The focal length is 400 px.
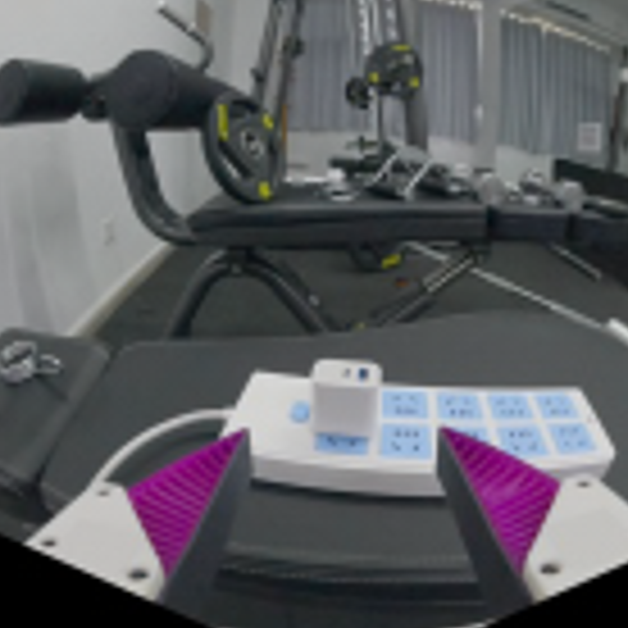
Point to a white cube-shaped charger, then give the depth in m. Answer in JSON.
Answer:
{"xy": [329, 402], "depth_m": 0.261}

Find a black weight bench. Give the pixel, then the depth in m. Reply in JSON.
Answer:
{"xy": [270, 211], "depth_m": 0.766}

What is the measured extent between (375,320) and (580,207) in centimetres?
62.4

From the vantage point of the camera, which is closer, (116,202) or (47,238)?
(47,238)

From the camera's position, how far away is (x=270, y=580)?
21.2 cm

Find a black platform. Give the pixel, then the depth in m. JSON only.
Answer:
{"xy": [348, 552], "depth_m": 0.215}

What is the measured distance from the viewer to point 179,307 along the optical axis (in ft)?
3.254

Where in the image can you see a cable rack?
(375,29)

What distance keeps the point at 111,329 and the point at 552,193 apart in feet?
5.200

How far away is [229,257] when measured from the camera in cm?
94.0

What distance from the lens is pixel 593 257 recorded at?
2.245 m

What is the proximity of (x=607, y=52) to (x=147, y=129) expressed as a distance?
233.73 inches

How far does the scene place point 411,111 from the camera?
1952 mm

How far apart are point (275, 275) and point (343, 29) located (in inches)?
154.79

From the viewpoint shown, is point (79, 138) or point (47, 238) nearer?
point (47, 238)

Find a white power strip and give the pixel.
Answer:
[430, 425]

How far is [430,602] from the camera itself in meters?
0.203

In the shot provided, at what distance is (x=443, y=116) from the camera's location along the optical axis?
4001 mm

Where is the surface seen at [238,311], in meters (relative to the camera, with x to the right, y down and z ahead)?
(-0.317, -0.007, 1.659)

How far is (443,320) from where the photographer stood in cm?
47.2

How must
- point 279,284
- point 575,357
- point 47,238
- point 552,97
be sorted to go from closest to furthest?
point 575,357
point 279,284
point 47,238
point 552,97

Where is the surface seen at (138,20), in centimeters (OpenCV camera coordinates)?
(-87.7, -135.6, 135.2)
